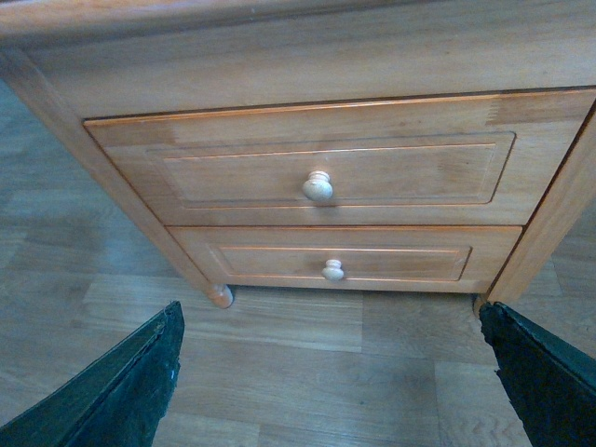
- forward distance from the fingertips along the tool axis to the pulled-out drawer at pixel (x=373, y=258): 27.6 centimetres.
- the round knob at pixel (x=318, y=188) fingertip range: 21.1 centimetres.
- the pulled-out drawer at pixel (x=373, y=258) left/right of gripper: Right.
